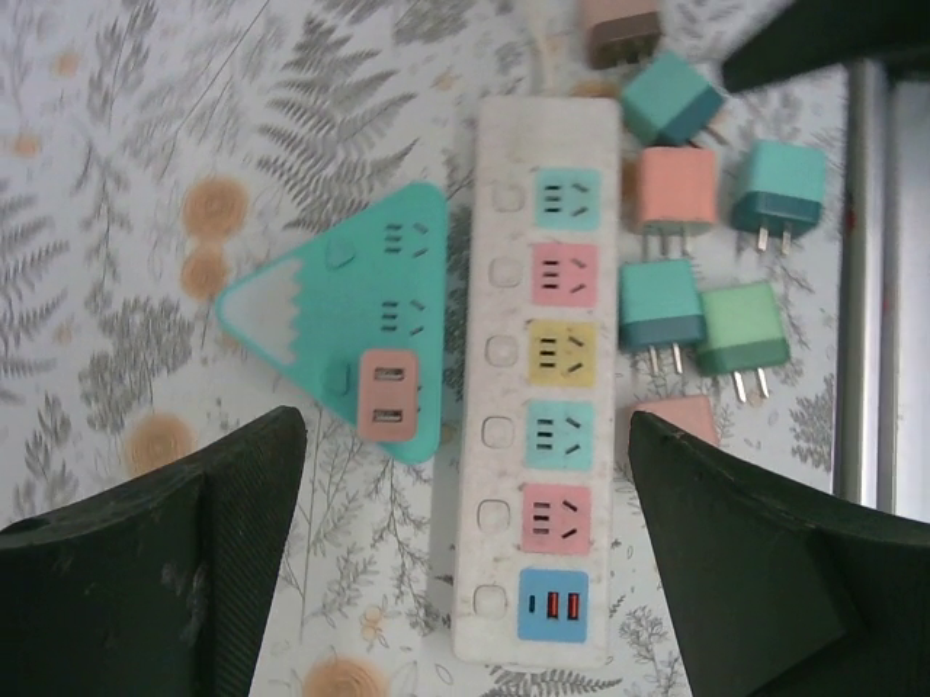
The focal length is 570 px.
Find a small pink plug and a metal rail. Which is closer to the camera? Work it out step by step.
Small pink plug: pixel (388, 397), depth ≈ 24.7 cm
Metal rail: pixel (868, 278), depth ≈ 32.6 cm
Depths: 24.7 < 32.6
Closer: small pink plug
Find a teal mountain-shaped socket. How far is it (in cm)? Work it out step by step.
Position in the image: (365, 305)
Endpoints: (319, 236), (437, 446)
Size in the image = sqrt((437 - 319)^2 + (446 - 236)^2) = 241 px
Actual size ≈ 12.5 cm
Distance from the camera = focal length * actual size / size in the image = 570 * 12.5 / 241 = 29.6 cm
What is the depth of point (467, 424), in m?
0.293
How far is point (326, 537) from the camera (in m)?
0.318
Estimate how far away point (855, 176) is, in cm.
33.5
